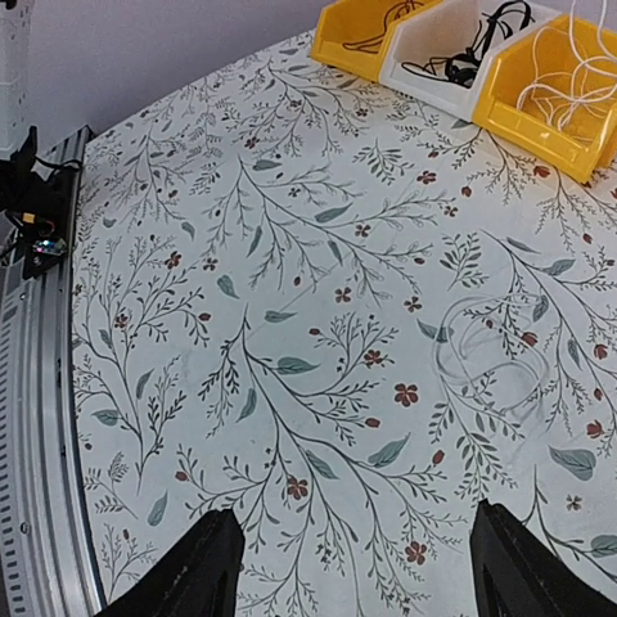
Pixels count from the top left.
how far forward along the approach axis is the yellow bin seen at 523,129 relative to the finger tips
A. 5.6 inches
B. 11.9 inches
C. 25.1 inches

B. 11.9 inches

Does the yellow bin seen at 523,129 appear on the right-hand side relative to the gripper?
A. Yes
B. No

A. Yes

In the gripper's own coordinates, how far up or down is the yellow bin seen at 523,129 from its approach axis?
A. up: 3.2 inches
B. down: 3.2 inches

A. up: 3.2 inches

